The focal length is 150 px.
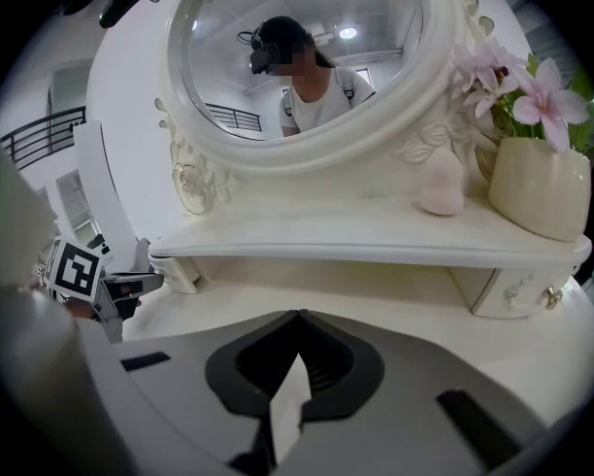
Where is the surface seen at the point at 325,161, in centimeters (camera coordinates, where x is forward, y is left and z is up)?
(16.2, -3.4, 9.1)

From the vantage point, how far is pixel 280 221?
0.175 meters

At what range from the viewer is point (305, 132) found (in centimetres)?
15.5

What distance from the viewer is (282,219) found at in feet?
0.599

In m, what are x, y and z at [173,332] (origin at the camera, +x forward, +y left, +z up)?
(0.157, 0.185, -0.140)

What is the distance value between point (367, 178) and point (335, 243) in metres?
0.119

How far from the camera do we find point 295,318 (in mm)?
94

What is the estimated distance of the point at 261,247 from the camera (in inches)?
5.04

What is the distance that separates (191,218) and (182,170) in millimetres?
124

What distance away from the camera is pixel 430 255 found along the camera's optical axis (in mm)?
71

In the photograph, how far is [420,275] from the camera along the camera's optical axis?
0.486 feet

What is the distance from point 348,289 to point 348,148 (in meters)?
0.165

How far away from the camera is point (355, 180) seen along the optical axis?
0.570 feet

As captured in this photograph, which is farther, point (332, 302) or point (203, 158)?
point (203, 158)

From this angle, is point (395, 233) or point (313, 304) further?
point (313, 304)

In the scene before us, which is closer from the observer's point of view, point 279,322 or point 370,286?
point 279,322

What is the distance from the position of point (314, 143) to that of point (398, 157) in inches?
3.92

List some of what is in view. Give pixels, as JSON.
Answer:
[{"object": "oval mirror", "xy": [295, 59]}, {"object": "small pink ornament", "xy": [442, 190]}]
